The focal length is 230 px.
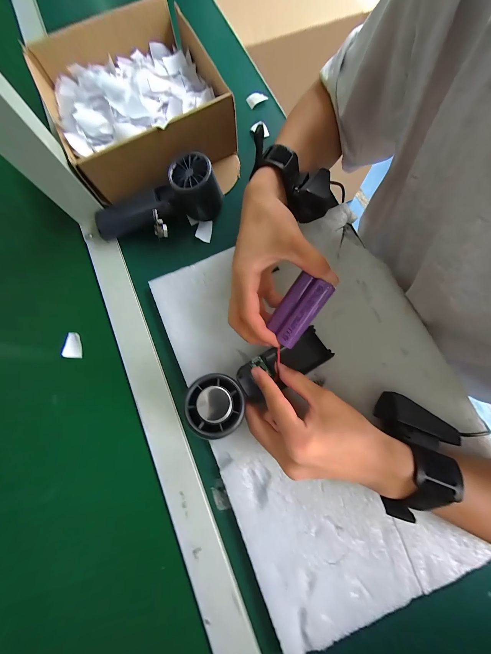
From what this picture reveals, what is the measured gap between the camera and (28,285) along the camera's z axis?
0.33 m

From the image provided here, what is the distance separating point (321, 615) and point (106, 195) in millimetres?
509

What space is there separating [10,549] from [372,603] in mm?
563

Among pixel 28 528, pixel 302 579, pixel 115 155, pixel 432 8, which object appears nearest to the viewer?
pixel 432 8

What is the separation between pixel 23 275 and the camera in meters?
0.32

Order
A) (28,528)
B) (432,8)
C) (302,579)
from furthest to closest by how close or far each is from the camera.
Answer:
(28,528)
(302,579)
(432,8)

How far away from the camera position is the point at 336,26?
510 mm

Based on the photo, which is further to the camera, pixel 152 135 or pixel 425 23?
pixel 152 135

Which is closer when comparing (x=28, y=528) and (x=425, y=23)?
(x=425, y=23)

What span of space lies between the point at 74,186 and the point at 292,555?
0.46 m

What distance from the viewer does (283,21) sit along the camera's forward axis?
608 mm

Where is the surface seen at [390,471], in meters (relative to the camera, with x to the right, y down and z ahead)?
(0.116, 0.115, 0.182)

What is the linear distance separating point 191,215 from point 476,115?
0.28m

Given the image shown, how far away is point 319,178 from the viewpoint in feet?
0.81

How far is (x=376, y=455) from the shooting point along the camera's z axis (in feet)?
0.60

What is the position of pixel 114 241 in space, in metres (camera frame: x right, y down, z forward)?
(-0.175, -0.114, 0.304)

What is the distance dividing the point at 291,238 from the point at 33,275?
0.36 m

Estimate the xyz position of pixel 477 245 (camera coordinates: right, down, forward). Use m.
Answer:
(0.182, -0.064, 0.179)

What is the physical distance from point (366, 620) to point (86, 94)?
62.9cm

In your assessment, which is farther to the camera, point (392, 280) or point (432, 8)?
point (392, 280)

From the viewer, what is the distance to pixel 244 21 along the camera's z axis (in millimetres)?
526

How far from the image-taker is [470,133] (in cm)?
16.0

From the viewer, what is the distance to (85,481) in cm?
49.1
